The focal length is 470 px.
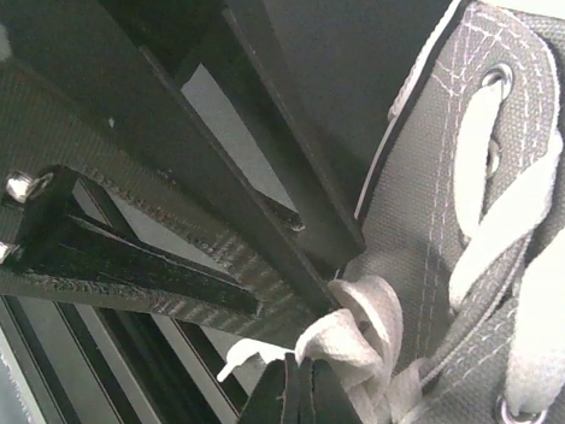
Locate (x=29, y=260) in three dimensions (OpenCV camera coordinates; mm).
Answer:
(-50, 10, 93)

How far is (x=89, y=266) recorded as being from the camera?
0.314 feet

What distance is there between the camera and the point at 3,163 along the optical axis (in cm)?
6.8

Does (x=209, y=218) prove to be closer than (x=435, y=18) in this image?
Yes

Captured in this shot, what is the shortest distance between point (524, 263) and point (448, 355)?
22mm

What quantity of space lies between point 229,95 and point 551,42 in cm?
6.7

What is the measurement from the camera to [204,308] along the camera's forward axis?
0.098 m

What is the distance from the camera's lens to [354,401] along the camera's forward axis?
3.36 inches

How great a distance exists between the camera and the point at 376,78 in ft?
0.513

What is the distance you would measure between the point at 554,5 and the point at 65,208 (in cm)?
10.9

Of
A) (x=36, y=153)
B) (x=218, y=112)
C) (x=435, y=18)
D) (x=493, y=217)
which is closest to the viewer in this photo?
(x=36, y=153)

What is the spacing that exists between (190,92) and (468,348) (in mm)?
153

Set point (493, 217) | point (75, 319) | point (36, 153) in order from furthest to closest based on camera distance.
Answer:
point (75, 319), point (493, 217), point (36, 153)

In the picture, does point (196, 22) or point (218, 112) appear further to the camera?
point (218, 112)

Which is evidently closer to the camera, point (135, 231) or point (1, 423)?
point (135, 231)

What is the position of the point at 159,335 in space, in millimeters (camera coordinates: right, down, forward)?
(-51, 52, 196)

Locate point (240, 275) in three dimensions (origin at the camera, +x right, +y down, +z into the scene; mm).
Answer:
(-8, 12, 87)

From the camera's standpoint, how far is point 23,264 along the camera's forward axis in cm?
9.2

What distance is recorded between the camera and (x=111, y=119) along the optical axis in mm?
62

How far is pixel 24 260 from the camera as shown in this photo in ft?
0.302

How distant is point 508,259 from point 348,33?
0.106 m

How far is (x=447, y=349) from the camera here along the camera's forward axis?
0.084 meters

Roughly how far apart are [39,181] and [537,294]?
0.276 feet
